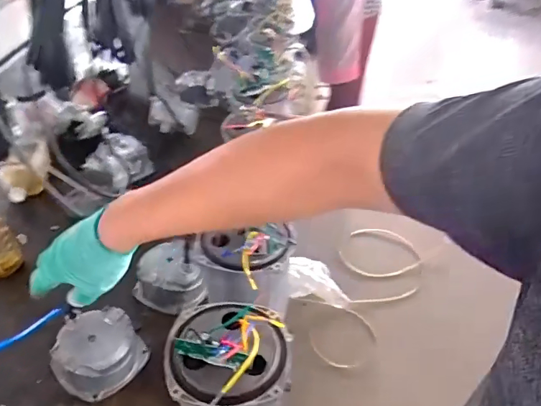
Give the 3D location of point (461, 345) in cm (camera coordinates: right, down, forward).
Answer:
(82.8, 62.4, 197.0)

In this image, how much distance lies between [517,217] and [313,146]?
0.545ft

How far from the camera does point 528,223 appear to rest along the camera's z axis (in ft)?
0.921

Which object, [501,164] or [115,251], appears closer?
[501,164]

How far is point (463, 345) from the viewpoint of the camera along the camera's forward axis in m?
1.971

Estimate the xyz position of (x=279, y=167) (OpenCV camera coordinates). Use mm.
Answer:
(7, -29, 392)

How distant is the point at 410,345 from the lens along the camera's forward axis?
194.0cm

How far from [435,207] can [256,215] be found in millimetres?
174

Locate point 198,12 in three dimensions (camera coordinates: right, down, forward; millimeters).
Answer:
(-296, -768, 1917)

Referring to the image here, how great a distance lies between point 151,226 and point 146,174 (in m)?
0.755

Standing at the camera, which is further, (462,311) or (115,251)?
(462,311)

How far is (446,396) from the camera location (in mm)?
1887

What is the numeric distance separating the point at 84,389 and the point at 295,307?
1268 millimetres

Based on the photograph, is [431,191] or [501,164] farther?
[431,191]

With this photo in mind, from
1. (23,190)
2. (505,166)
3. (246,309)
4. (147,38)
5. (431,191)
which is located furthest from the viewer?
(147,38)

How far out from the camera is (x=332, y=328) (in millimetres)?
1896

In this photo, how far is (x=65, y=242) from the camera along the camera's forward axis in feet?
1.585

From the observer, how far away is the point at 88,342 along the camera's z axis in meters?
0.677

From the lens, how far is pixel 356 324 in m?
1.918

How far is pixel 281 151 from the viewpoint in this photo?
388 millimetres

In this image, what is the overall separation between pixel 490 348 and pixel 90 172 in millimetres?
1799

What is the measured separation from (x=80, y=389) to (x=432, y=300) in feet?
5.460

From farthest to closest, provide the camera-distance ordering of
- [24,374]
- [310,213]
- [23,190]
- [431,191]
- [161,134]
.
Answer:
[161,134], [23,190], [24,374], [310,213], [431,191]
